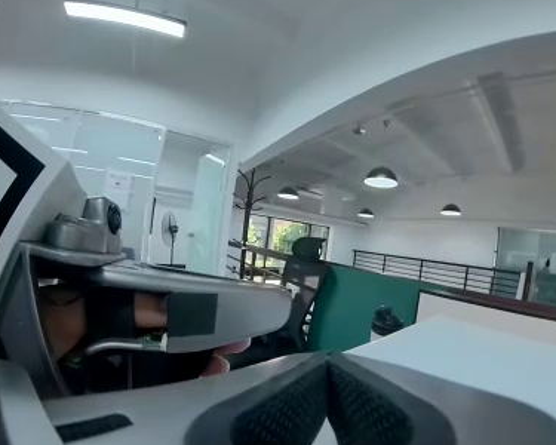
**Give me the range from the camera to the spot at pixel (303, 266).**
149 cm.

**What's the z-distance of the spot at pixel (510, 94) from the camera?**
195 cm.

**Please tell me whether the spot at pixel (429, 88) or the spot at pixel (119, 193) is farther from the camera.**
The spot at pixel (119, 193).

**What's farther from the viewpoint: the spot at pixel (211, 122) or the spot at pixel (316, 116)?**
The spot at pixel (211, 122).

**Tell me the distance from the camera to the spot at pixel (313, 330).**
130 cm.

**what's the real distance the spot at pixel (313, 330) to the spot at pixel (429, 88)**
168 cm.

